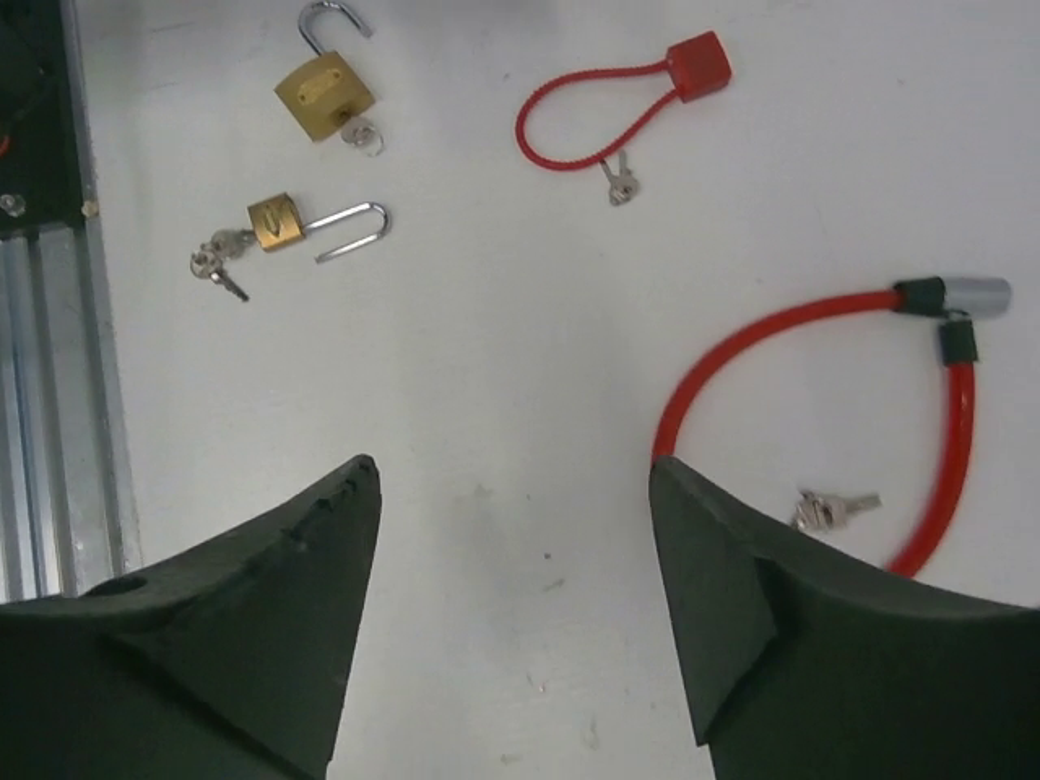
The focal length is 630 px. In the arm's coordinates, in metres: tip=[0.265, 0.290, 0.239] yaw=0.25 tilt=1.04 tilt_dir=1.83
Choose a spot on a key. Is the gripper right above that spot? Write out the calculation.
Key: at (623, 182)
Going straight down, the gripper lands at: (523, 486)
Gap right in the image ≈ 0.062 m
Gap up in the image ≈ 0.189 m
Image right, in the arm's axes = (cos(yaw), sin(yaw)) = (cos(0.25), sin(0.25)) = (0.969, 0.247)
Image up, in the arm's axes = (-sin(yaw), cos(yaw)) = (-0.247, 0.969)
Move = gap right × image right + gap up × image up = 0.062 × (0.969, 0.247) + 0.189 × (-0.247, 0.969) = (0.013, 0.198) m
Target = tip + move = (0.265, 0.290) + (0.013, 0.198) = (0.278, 0.488) m
Length of the move = √(0.013² + 0.198²) = 0.198 m
Lined up (within 0.02 m)? 0.198 ≥ 0.02, so no
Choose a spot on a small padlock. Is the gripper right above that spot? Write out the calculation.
Small padlock: at (322, 93)
Going straight down, the gripper lands at: (523, 486)
Gap right in the image ≈ -0.127 m
Gap up in the image ≈ 0.240 m
Image right, in the arm's axes = (cos(yaw), sin(yaw)) = (cos(0.25), sin(0.25)) = (0.969, 0.247)
Image up, in the arm's axes = (-sin(yaw), cos(yaw)) = (-0.247, 0.969)
Move = gap right × image right + gap up × image up = -0.127 × (0.969, 0.247) + 0.240 × (-0.247, 0.969) = (-0.182, 0.201) m
Target = tip + move = (0.265, 0.290) + (-0.182, 0.201) = (0.083, 0.491) m
Length of the move = √((-0.182)² + 0.201²) = 0.271 m
Lined up (within 0.02 m)? 0.271 ≥ 0.02, so no
